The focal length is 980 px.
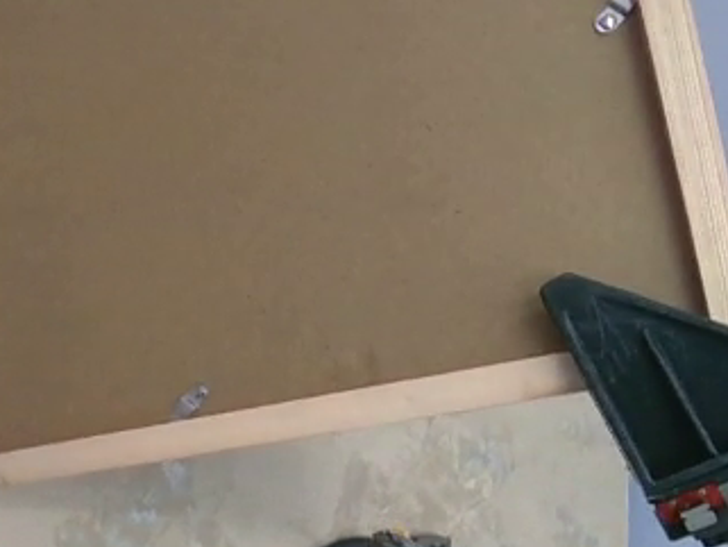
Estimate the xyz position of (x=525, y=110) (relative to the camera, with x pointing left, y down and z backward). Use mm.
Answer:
(-55, -58, -384)

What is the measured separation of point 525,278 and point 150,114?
16.6cm

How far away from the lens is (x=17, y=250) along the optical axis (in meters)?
0.415

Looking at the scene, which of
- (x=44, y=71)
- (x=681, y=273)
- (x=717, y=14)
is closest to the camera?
(x=681, y=273)

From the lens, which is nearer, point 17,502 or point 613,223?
point 613,223

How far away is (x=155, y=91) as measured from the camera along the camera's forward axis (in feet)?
1.352

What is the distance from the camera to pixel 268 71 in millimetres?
404

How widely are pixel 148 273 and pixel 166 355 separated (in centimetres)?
3.5

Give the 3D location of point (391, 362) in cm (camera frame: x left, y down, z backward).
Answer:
(-0.9, 3.4, -37.7)

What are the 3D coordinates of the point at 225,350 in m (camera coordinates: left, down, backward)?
(0.056, 0.031, -0.388)

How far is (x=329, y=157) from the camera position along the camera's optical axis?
15.46 inches

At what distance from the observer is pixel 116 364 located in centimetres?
39.7

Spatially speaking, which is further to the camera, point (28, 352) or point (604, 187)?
point (28, 352)

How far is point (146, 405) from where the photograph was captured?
0.392 m

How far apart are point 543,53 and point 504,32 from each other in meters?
0.016

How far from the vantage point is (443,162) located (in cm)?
38.6

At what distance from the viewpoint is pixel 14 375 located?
408 millimetres

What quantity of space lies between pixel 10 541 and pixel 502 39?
307 millimetres

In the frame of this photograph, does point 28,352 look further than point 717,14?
No

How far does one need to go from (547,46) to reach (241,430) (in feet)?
0.595

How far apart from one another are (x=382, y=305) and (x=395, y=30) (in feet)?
0.347

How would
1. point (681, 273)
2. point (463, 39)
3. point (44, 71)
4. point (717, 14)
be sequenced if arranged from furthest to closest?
point (717, 14)
point (44, 71)
point (463, 39)
point (681, 273)

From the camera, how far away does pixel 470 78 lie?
389 mm
